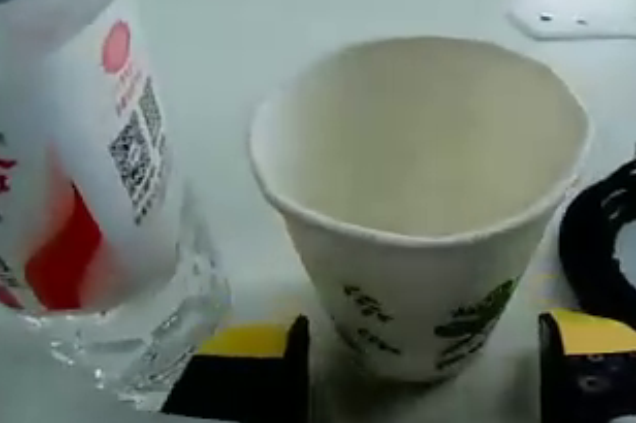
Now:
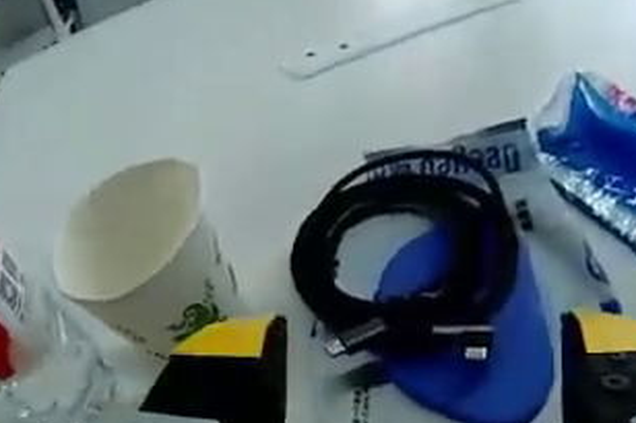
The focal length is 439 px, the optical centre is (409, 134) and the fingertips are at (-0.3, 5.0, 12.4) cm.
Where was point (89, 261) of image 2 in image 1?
[309, 153]
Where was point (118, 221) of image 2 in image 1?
[366, 114]
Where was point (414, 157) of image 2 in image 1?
out of view
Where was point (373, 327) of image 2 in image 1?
out of view
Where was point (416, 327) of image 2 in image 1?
out of view
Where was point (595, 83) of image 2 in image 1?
out of view
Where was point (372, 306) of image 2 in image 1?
out of view
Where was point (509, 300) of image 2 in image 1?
out of view
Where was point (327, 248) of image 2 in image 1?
[607, 240]
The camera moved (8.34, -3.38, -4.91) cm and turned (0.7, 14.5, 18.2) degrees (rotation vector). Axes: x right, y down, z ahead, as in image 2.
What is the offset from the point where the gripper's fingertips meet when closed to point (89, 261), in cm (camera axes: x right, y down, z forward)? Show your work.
Same point in image 1: (309, 153)
Lens distortion: too large to triangulate
Depth ≈ 13.7 cm
Right of the camera ≈ -13.0 cm
Down from the camera ≈ 5.1 cm
Offset = (right, down, depth) - fingertips = (-13.0, 5.1, 13.7) - (-0.3, 5.0, 12.4) = (-12.7, 0.1, 1.3) cm
Between the fingers? no
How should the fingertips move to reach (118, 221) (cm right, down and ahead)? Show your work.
Same point in image 1: (366, 114)
Lens distortion: too large to triangulate
Depth ≈ 15.5 cm
Right of the camera ≈ -12.5 cm
Down from the camera ≈ 3.7 cm
Offset = (right, down, depth) - fingertips = (-12.5, 3.7, 15.5) - (-0.3, 5.0, 12.4) = (-12.2, -1.3, 3.1) cm
Between the fingers? no
